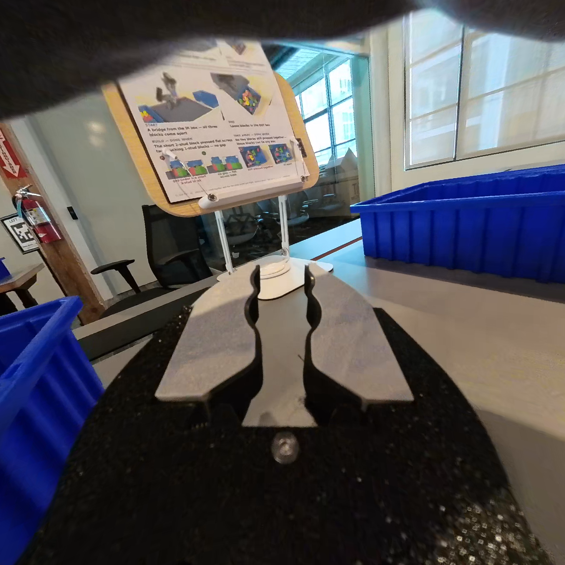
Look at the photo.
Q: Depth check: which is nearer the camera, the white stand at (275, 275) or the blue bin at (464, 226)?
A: blue bin
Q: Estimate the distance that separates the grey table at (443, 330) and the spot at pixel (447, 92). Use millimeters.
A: 4506
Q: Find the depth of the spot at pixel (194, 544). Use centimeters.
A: 3.8
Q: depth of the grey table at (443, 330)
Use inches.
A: 9.2
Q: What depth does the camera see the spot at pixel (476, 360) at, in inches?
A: 7.6
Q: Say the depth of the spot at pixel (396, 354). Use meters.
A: 0.075
